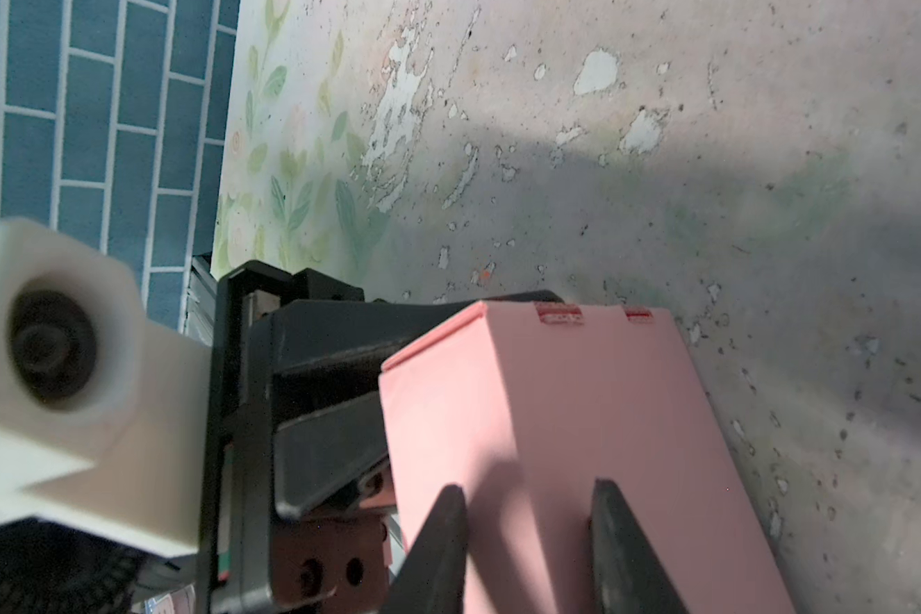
Tell me how far the end effector's fingertips are from the pink paper box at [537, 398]. 2 centimetres
